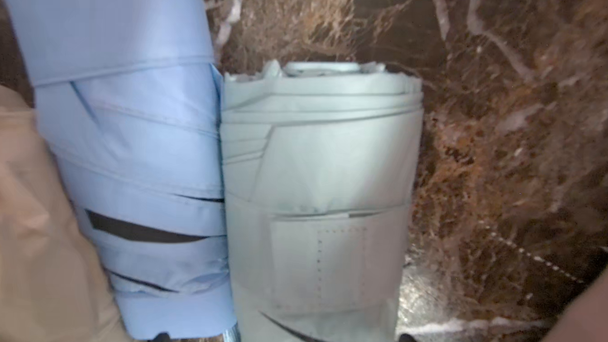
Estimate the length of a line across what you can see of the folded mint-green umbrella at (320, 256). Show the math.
Real size ~ 6.2 cm
Opposite edges: (228, 254), (404, 258)
Size in pixels = sqrt((404 - 228)**2 + (258 - 254)**2) = 176 px
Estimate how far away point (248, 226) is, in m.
0.100
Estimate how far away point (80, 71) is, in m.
0.091
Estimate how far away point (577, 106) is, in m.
0.113
